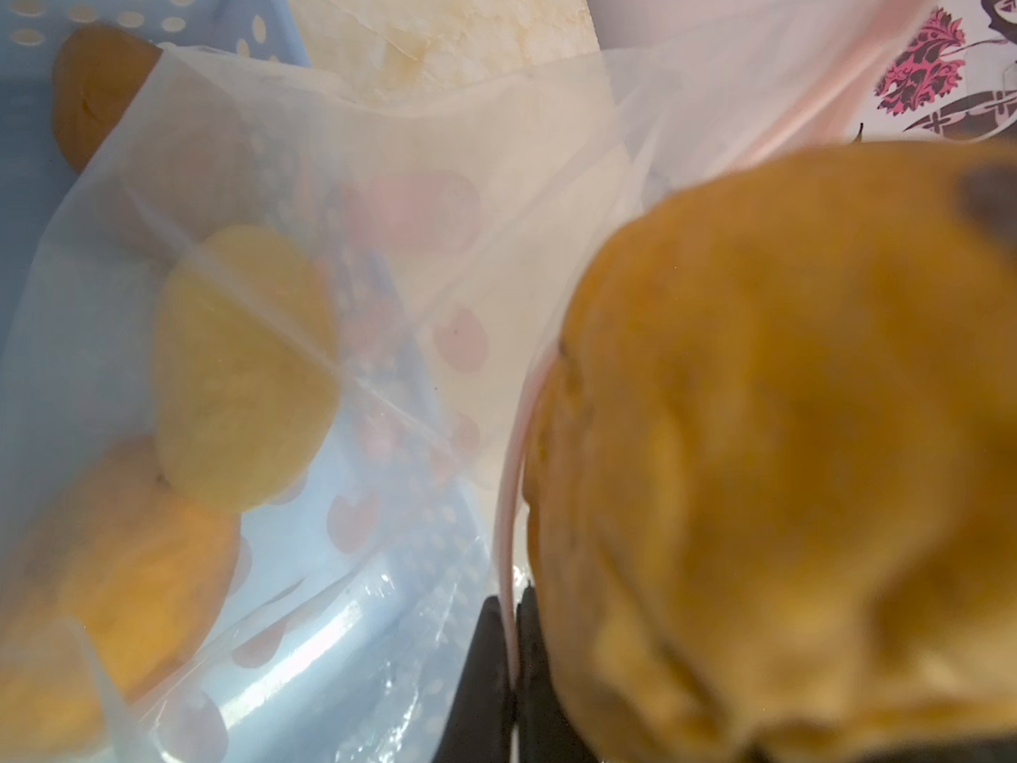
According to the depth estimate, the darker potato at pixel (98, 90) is 15.9 centimetres from the camera.
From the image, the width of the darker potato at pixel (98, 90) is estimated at 2.7 centimetres.
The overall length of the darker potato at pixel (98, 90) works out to 4.6 centimetres.
